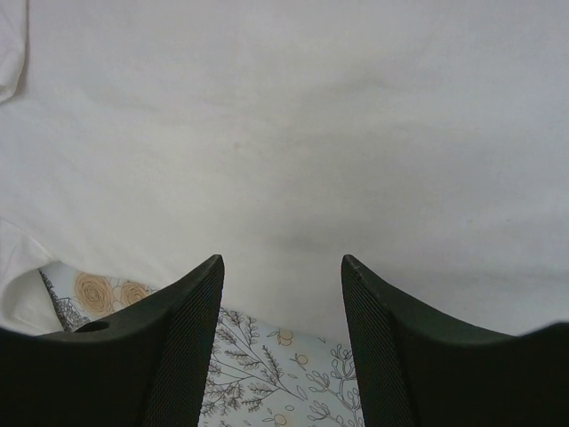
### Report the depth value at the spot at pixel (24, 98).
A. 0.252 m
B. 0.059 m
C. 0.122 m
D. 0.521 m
A

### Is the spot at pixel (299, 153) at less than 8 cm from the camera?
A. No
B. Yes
A

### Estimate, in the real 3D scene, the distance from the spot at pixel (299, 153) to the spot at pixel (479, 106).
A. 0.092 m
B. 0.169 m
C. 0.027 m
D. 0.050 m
A

